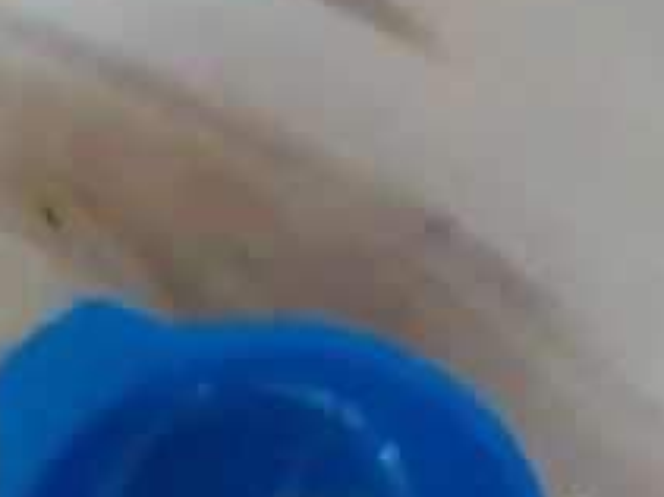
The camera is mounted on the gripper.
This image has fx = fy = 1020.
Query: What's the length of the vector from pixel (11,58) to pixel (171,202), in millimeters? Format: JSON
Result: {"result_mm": 26}
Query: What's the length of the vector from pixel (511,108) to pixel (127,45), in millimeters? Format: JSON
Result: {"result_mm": 49}
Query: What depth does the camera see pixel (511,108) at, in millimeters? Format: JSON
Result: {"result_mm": 137}
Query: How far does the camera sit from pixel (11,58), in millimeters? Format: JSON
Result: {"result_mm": 127}
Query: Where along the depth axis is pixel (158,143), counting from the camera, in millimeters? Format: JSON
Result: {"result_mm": 130}
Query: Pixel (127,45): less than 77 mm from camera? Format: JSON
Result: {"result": false}
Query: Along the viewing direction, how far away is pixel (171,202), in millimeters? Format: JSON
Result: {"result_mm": 130}
